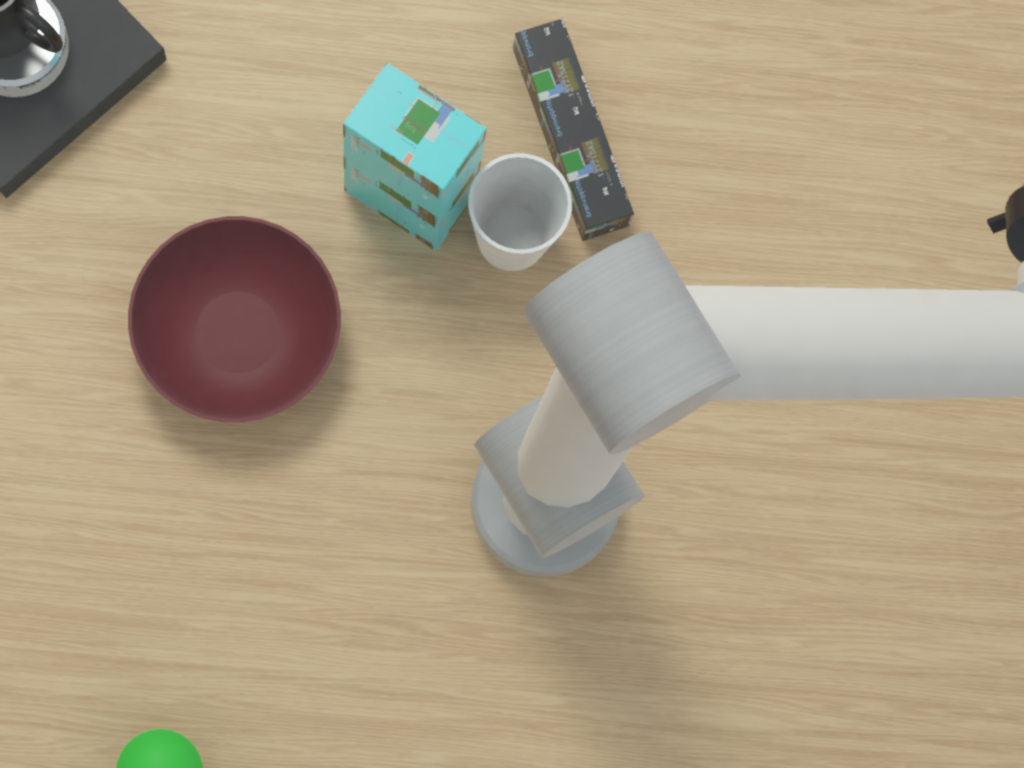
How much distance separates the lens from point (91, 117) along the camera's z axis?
2.051 metres

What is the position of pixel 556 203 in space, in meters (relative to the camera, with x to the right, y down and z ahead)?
(0.035, -0.143, 2.007)

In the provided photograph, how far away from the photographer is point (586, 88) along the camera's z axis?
81.01 inches

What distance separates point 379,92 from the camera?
1898 millimetres

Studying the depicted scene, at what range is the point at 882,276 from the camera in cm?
208.3

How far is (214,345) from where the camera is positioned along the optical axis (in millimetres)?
2033

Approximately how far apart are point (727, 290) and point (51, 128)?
752 mm

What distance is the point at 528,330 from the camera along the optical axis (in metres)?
2.055

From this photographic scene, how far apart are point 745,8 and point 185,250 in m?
0.514

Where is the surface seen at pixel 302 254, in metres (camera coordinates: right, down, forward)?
(-0.167, -0.103, 2.015)

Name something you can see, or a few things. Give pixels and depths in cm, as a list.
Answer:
- mug (25, 28): 197.6 cm

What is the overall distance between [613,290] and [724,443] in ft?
2.076

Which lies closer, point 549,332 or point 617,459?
point 549,332

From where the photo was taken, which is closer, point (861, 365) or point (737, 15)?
point (861, 365)

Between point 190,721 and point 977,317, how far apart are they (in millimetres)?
746

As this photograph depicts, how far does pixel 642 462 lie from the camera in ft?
6.689

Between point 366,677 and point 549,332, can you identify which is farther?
point 366,677

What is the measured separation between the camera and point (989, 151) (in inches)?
83.07
